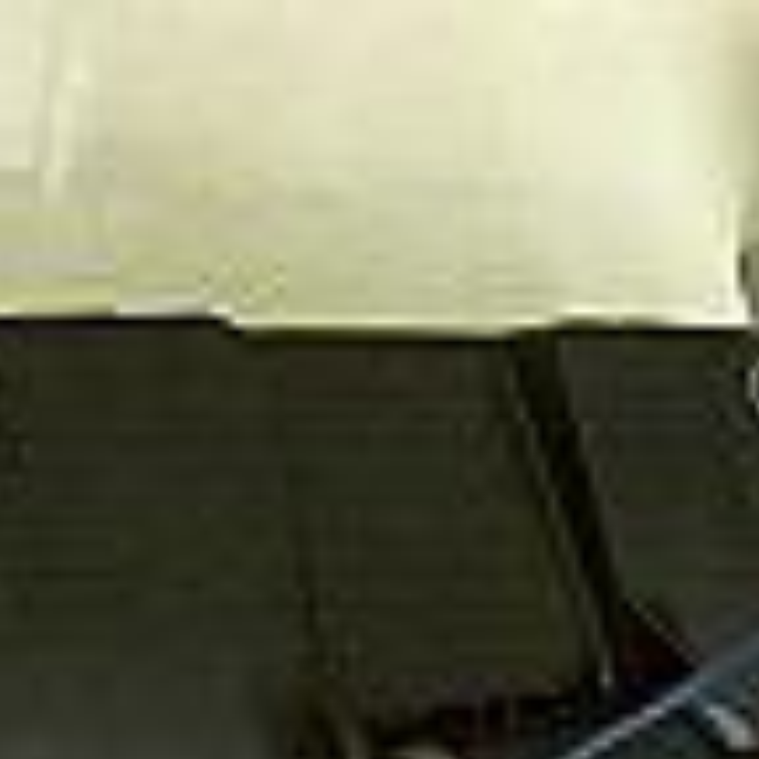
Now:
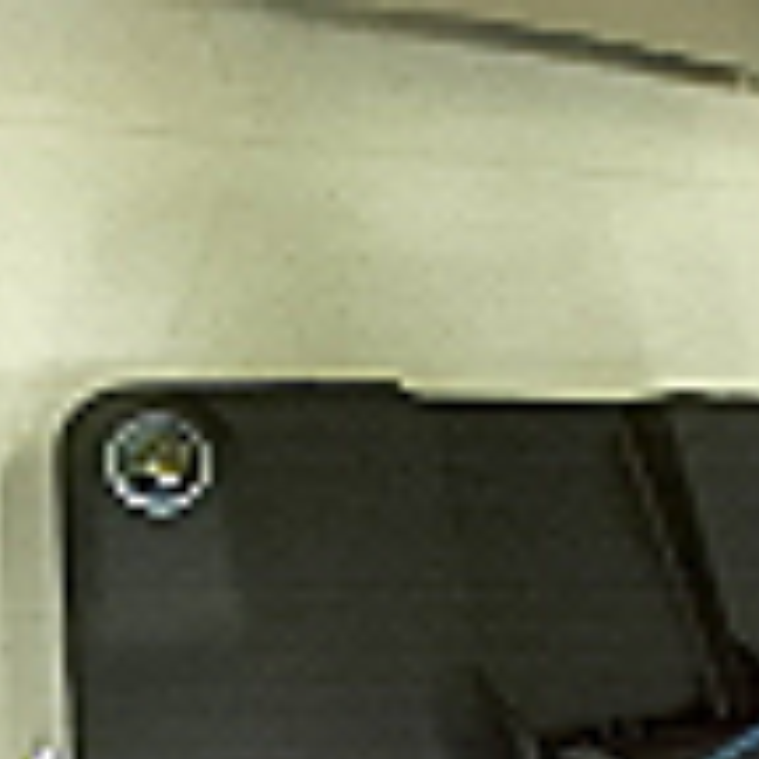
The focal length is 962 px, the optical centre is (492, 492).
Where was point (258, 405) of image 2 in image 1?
[31, 342]
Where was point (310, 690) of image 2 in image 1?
[88, 691]
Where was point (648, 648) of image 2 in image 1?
[525, 618]
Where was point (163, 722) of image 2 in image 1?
out of view
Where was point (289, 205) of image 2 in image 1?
[135, 111]
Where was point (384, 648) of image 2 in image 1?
[185, 636]
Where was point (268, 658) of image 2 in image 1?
[33, 655]
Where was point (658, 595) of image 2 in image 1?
[540, 556]
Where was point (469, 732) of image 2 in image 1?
[289, 733]
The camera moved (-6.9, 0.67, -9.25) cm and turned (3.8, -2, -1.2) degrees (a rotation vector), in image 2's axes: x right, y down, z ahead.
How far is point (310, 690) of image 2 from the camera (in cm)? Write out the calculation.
Match in image 1: (88, 691)
Lens distortion: small
Corrected for the turn = (88, 691) rotated by (-3.8, 2, 1.2) degrees = (116, 747)
Shift in x = 116 − 310 = -194 px
Pixels from centre = 116 − 492 = -376 px
Depth = (focal length × move right − pixels from centre × move ahead) / shift = (962 × (-6.9) − (-376) × (-9.25)) / (-194) = (-6637.8 − 3478) / (-194) = -10115.8 / (-194) = 52.1 cm
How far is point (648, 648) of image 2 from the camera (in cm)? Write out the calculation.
Match in image 1: (525, 618)
Lens distortion: small
Corrected for the turn = (525, 618) rotated by (-3.8, 2, 1.2) degrees = (556, 685)
Shift in x = 556 − 648 = -92 px
Pixels from centre = 556 − 492 = 64 px
Depth = (focal length × move right − pixels from centre × move ahead) / shift = (962 × (-6.9) − 64 × (-9.25)) / (-92) = (-6637.8 − (-592)) / (-92) = -6045.8 / (-92) = 65.7 cm
